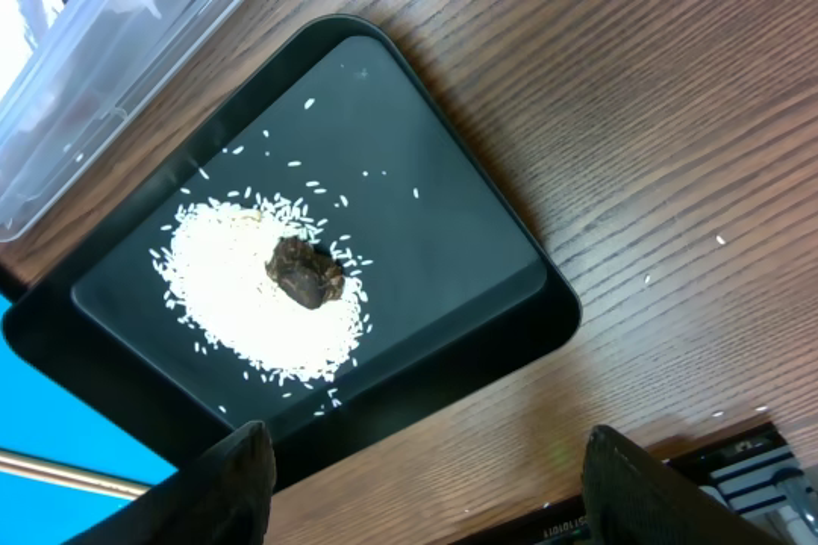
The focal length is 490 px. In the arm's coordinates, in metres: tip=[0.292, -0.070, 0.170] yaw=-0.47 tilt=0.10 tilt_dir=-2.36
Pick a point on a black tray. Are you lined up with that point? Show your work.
Black tray: at (446, 180)
Where the gripper would land: (439, 165)
Error right in the picture ≈ 0.004 m
Error up in the picture ≈ -0.008 m
Picture right, in the arm's axes = (cos(yaw), sin(yaw)) = (cos(-0.47), sin(-0.47)) = (0.892, -0.453)
Picture up, in the arm's axes = (-sin(yaw), cos(yaw)) = (0.453, 0.892)
Move = error right × picture right + error up × picture up = 0.004 × (0.892, -0.453) + (-0.008) × (0.453, 0.892) = (0.000, -0.009) m
Goal = tip + move = (0.292, -0.070) + (0.000, -0.009) = (0.292, -0.079) m
Distance to move = √(0.000² + (-0.009)²) = 0.009 m
Lined up (within 0.02 m)? 0.009 < 0.02, so yes
